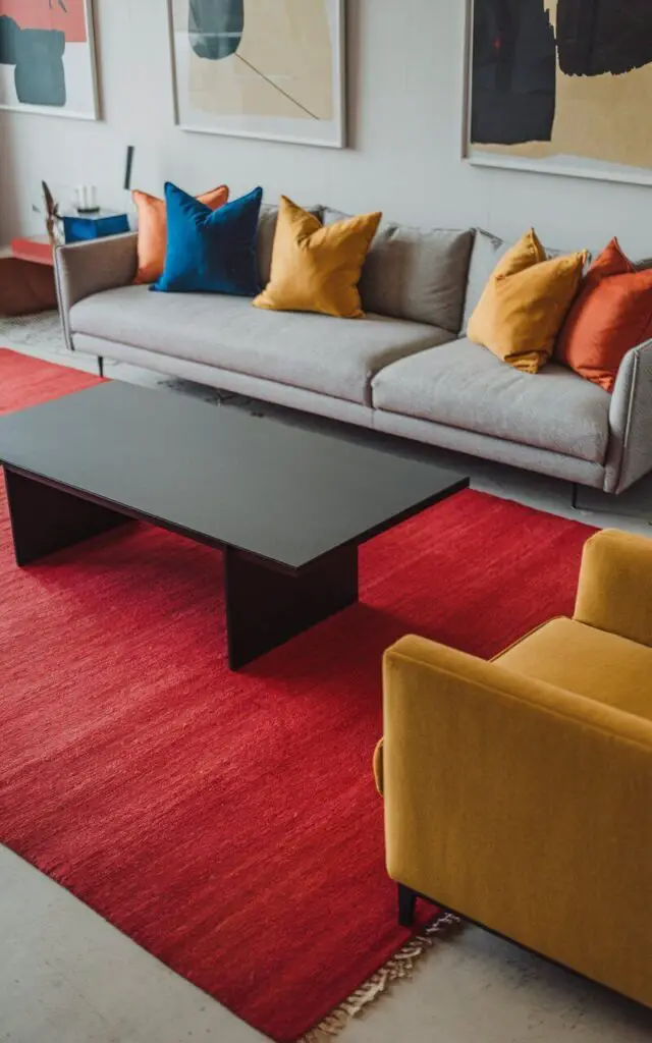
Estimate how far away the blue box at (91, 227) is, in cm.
603.5
